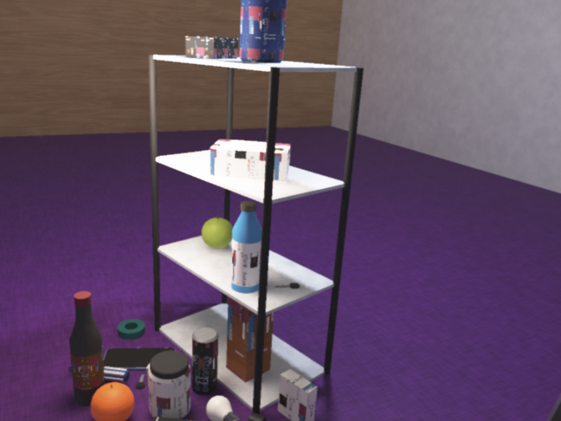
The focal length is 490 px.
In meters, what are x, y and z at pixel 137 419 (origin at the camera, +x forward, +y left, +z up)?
(0.939, 0.275, -0.402)

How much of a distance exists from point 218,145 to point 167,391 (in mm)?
478

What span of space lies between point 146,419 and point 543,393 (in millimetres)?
847

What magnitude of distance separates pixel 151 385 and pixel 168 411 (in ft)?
0.200

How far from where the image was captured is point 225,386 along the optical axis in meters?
1.045

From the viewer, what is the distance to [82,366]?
93.2 centimetres

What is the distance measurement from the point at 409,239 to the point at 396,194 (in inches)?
24.81

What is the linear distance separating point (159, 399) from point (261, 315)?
0.253m

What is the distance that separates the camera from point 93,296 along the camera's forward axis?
1.367 metres

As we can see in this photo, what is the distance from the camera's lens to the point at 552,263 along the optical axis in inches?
71.16

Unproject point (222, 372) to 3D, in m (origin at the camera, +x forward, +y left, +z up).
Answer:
(1.083, 0.129, -0.355)

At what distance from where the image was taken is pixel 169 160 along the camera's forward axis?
107.0 cm

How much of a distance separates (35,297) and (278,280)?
74.2 cm

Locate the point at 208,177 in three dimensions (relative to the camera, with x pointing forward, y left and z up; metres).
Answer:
(0.960, 0.141, 0.065)

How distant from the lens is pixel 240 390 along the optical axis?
1.031m

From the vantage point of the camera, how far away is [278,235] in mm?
1903

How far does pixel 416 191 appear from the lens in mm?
2627

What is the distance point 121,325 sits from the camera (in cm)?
120.7
